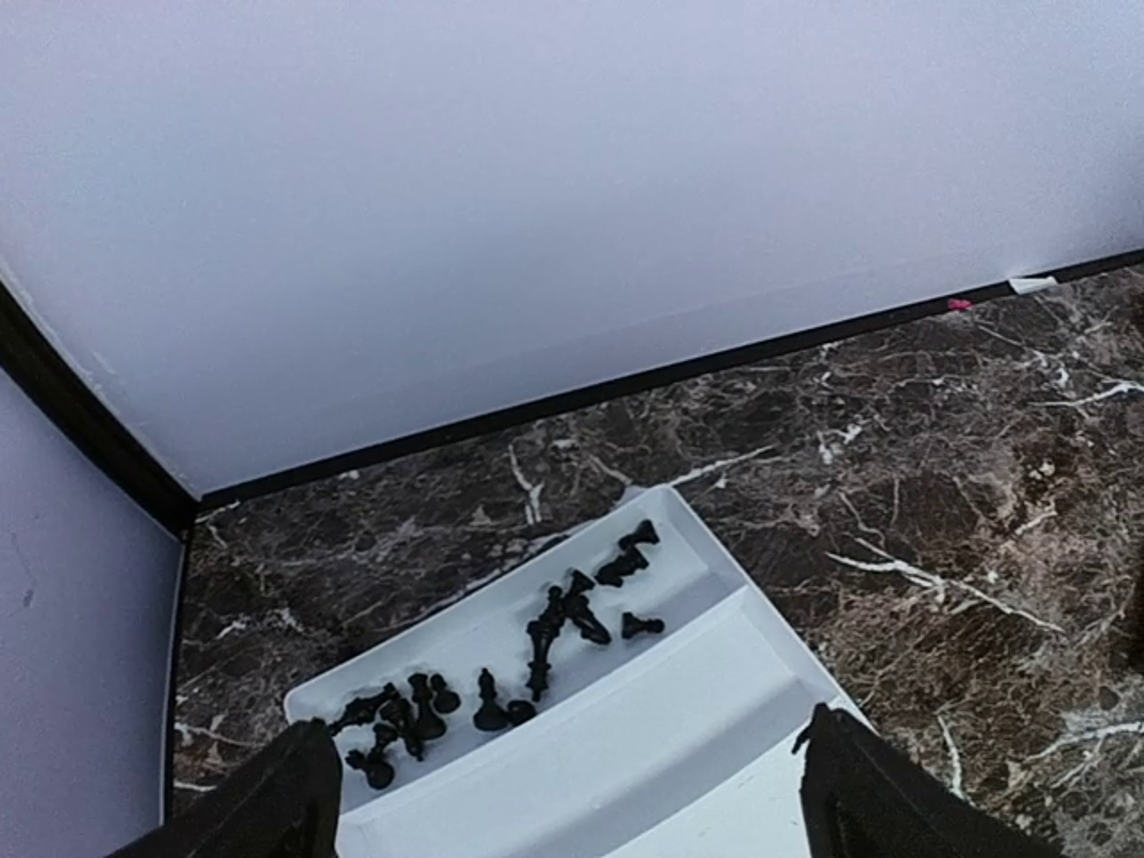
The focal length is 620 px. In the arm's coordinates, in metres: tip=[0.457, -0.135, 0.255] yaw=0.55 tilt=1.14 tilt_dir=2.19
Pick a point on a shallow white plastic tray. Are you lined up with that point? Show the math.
Shallow white plastic tray: at (649, 724)
Spot straight below the gripper: (637, 833)
Gap right in the picture ≈ 0.010 m
Gap up in the picture ≈ 0.061 m
Picture right, in the arm's axes = (cos(yaw), sin(yaw)) = (cos(0.55), sin(0.55)) = (0.853, 0.523)
Picture up, in the arm's axes = (-sin(yaw), cos(yaw)) = (-0.523, 0.853)
Move = gap right × picture right + gap up × picture up = 0.010 × (0.853, 0.523) + 0.061 × (-0.523, 0.853) = (-0.023, 0.057) m
Goal = tip + move = (0.457, -0.135) + (-0.023, 0.057) = (0.434, -0.078) m
Distance to move = √((-0.023)² + 0.057²) = 0.061 m
Lined up (within 0.02 m)? 0.061 ≥ 0.02, so no
